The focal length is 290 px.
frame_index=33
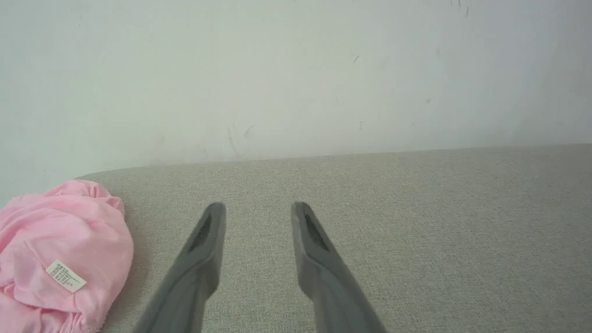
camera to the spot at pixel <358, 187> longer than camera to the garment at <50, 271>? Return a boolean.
true
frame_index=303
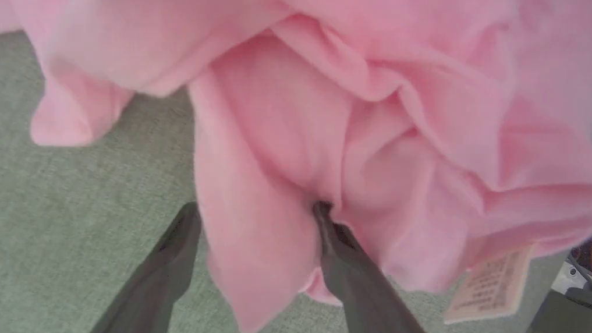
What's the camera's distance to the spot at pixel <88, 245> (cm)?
Maybe 10.9 cm.
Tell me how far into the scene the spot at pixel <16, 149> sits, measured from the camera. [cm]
Approximately 10.8 cm.
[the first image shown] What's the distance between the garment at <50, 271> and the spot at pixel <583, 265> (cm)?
I get 45.9 cm.
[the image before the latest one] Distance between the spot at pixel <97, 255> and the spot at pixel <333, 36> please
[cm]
~46.7 cm
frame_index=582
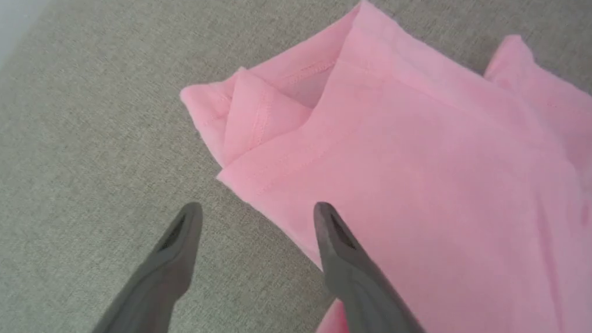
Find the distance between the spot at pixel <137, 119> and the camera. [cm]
Maybe 17.0 cm.
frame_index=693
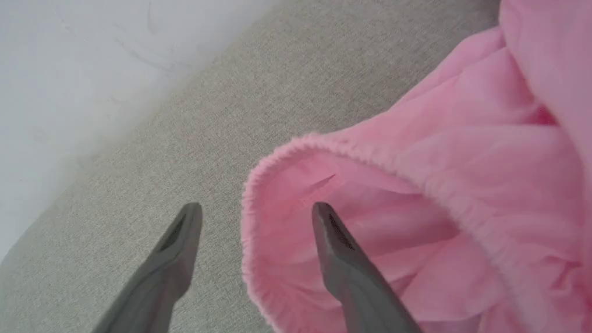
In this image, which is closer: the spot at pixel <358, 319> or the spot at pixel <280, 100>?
It looks like the spot at pixel <358, 319> is nearer.
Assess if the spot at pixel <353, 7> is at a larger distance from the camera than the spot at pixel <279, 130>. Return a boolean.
true
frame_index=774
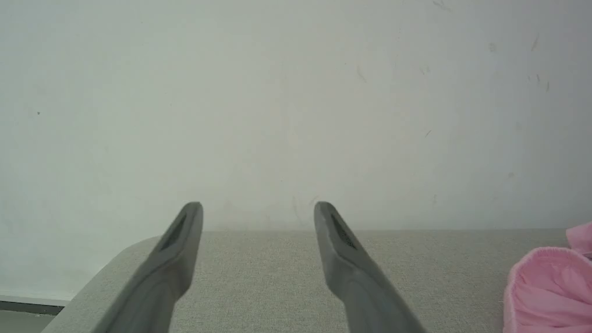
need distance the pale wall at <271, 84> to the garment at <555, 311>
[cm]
Around 45.7 cm.
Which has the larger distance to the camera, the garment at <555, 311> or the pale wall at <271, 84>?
The pale wall lies farther out.
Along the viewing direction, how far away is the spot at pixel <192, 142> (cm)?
Depth: 54.7 cm.
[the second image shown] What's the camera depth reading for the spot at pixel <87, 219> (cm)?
That's 10.9 cm.
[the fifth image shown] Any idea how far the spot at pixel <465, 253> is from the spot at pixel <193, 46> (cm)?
Around 51.2 cm.
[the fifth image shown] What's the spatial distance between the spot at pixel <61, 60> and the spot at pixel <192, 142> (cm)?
Around 28.6 cm, point to point.
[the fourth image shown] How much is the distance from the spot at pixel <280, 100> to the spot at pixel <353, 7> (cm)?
Around 9.9 cm.
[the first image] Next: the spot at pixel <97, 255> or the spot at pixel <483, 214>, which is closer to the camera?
Going with the spot at pixel <97, 255>.
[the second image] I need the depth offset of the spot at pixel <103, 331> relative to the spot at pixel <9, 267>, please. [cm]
Close to -5.3 cm.
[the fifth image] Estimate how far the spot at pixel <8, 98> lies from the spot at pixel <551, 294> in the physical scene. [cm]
I get 89.9 cm.
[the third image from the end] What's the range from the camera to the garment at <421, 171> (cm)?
About 14.2 cm.
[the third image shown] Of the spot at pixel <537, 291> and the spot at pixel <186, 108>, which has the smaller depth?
The spot at pixel <537, 291> is closest.
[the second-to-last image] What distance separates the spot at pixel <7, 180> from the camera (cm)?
Estimated at 32.4 cm.
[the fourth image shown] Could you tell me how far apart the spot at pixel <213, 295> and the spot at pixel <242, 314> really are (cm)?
approx 2.3 cm
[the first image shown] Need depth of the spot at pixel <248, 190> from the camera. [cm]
About 37.6 cm from the camera.
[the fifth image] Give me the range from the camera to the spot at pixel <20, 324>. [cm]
Estimated at 74.7 cm.
